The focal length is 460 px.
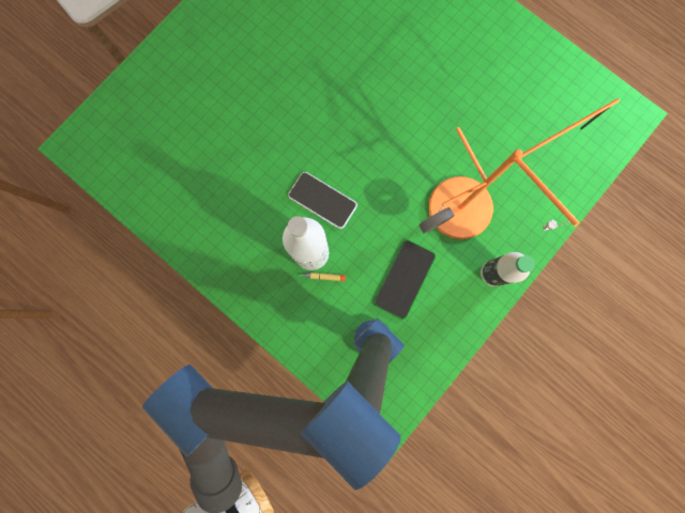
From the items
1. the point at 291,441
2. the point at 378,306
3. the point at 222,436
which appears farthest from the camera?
the point at 378,306

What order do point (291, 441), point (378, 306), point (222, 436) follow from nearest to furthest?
point (291, 441), point (222, 436), point (378, 306)

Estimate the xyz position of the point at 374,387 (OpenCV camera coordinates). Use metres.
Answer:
(0.033, 0.135, 0.476)

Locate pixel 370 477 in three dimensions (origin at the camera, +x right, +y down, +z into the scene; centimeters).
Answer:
(2.3, 17.5, 36.6)

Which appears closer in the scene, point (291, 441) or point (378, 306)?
point (291, 441)

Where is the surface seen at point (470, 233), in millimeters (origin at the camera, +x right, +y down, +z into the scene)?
(276, -50, 994)

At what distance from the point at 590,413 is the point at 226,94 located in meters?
1.534

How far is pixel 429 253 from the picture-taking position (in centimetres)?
99.4

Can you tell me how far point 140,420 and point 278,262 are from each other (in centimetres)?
97.8

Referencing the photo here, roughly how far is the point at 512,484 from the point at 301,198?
124.1cm

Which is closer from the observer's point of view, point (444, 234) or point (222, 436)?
point (222, 436)

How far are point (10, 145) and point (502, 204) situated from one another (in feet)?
5.792

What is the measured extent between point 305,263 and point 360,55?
1.732 feet

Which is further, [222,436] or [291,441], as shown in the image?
[222,436]

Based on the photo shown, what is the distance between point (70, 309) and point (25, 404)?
353mm

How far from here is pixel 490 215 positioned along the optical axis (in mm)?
999

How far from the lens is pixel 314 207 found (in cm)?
100.8

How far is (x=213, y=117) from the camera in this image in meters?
1.046

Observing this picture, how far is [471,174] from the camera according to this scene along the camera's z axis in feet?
3.363

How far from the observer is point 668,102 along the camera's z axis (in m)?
1.729

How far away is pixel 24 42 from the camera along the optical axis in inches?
69.80

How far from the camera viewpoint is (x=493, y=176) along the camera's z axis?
0.771 m

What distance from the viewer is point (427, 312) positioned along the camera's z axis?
0.986 m
